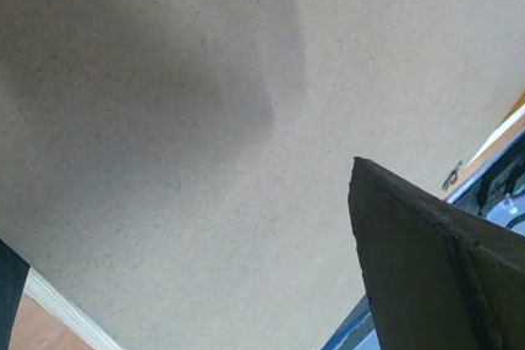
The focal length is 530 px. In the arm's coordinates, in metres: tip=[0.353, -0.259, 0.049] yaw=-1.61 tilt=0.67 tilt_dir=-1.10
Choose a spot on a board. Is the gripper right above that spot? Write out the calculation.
Board: pixel (153, 6)
Where the gripper would land: (171, 144)
Gap right in the picture ≈ -0.005 m
Gap up in the picture ≈ 0.046 m
Picture right, in the arm's axes = (cos(yaw), sin(yaw)) = (cos(-1.61), sin(-1.61)) = (-0.039, -0.999)
Picture up, in the arm's axes = (-sin(yaw), cos(yaw)) = (0.999, -0.039)
Move = gap right × picture right + gap up × picture up = -0.005 × (-0.039, -0.999) + 0.046 × (0.999, -0.039) = (0.046, 0.003) m
Goal = tip + move = (0.353, -0.259) + (0.046, 0.003) = (0.399, -0.256) m
Length of the move = √(0.046² + 0.003²) = 0.046 m
Lined up (within 0.02 m)? 0.046 ≥ 0.02, so no
